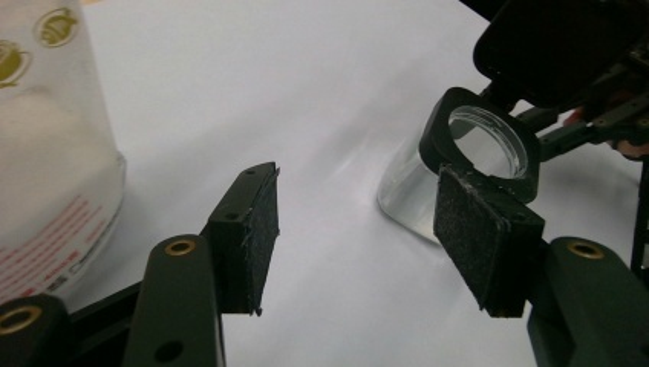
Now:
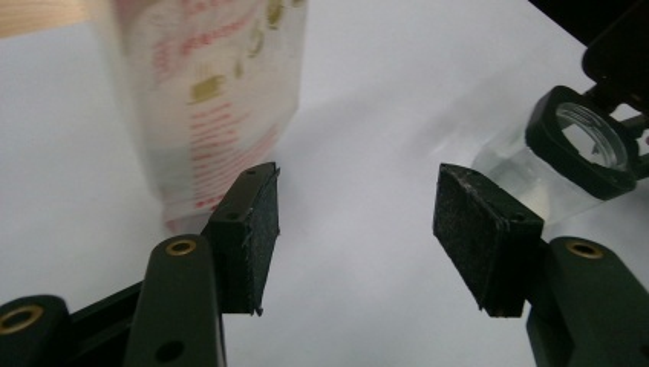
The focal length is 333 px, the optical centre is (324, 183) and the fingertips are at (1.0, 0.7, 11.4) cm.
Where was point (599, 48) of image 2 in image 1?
[487, 43]
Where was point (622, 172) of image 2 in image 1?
[522, 180]
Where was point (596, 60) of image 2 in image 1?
[486, 55]
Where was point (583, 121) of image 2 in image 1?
[485, 123]
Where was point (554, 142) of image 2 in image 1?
[445, 157]
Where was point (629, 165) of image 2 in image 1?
[529, 171]
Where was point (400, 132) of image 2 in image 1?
[298, 152]
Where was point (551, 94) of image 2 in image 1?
[444, 99]
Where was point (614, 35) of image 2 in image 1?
[498, 28]
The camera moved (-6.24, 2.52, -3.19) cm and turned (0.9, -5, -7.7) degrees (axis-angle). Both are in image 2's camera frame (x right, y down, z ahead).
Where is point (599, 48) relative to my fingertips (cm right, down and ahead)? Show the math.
In image 1: (487, 43)
Lens distortion: small
Without the rotation = (487, 43) rotated by (-0.9, 5, 7.7) degrees = (542, 68)
Parallax in x = 542 - 599 = -57 px
Pixels from centre = 542 - 324 = 218 px
Depth = (focal length × move right - pixels from centre × move ahead) / parallax = (333 × (-6.24) - 218 × (-3.19)) / (-57) = (-2077.92 - (-695.42)) / (-57) = -1382.5 / (-57) = 24.3 cm
Right of the camera ≈ 20.3 cm
Down from the camera ≈ -10.0 cm
Offset = (right, down, depth) - fingertips = (20.3, -10.0, 24.3) - (1.0, 0.7, 11.4) = (19.3, -10.7, 12.9) cm
Is that point where the fingertips would close? no
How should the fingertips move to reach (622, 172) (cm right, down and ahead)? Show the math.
In image 1: (522, 180)
Lens distortion: small
Without the rotation = (522, 180) rotated by (-0.9, 5, 7.7) degrees = (562, 215)
Parallax in x = 562 - 622 = -60 px
Pixels from centre = 562 - 324 = 238 px
Depth = (focal length × move right - pixels from centre × move ahead) / parallax = (333 × (-6.24) - 238 × (-3.19)) / (-60) = (-2077.92 - (-759.22)) / (-60) = -1318.7 / (-60) = 22.0 cm
Right of the camera ≈ 19.9 cm
Down from the camera ≈ -0.8 cm
Offset = (right, down, depth) - fingertips = (19.9, -0.8, 22.0) - (1.0, 0.7, 11.4) = (18.9, -1.5, 10.6) cm
Is that point where the fingertips would close? no
